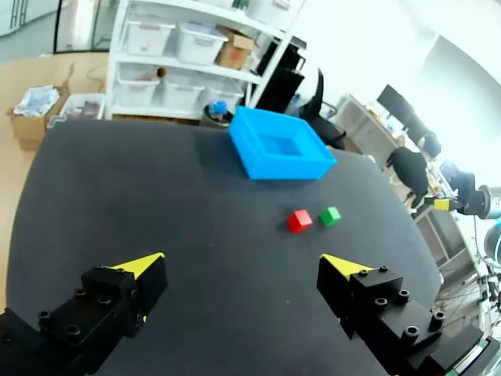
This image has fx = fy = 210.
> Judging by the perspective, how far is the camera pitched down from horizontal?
41°
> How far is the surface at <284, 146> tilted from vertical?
86°
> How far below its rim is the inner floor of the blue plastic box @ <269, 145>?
0.067 meters
